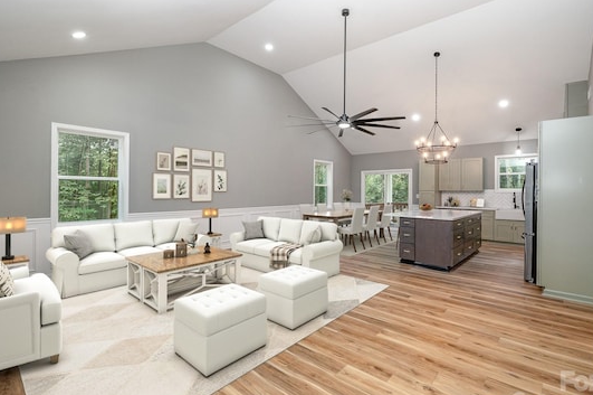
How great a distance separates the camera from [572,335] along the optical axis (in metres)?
2.61

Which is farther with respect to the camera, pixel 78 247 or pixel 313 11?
pixel 313 11

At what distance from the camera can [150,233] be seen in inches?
198

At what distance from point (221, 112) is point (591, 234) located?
6.48m

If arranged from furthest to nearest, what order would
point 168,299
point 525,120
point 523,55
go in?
point 525,120
point 523,55
point 168,299

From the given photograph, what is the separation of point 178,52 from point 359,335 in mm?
5876

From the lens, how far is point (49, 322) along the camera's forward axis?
7.93 feet

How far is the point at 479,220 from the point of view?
240 inches

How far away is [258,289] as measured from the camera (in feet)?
10.8

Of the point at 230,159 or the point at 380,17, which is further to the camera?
the point at 230,159

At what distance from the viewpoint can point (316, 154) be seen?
899 centimetres

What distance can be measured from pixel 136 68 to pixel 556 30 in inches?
277

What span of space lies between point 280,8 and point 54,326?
500cm

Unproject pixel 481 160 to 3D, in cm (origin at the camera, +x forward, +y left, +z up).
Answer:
(775, -498, 98)

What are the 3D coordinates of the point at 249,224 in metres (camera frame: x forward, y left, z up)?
(5.41, 0.81, -0.48)

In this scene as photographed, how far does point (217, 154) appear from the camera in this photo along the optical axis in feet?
21.7

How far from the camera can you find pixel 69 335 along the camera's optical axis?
9.49 ft

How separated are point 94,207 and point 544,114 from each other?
362 inches

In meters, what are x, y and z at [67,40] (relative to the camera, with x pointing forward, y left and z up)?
(4.22, 2.98, 2.05)

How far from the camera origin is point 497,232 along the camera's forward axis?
731 cm

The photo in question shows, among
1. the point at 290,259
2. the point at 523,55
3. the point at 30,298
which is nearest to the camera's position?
the point at 30,298

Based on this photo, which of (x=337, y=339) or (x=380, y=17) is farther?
(x=380, y=17)

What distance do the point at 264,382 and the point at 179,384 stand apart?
1.87ft
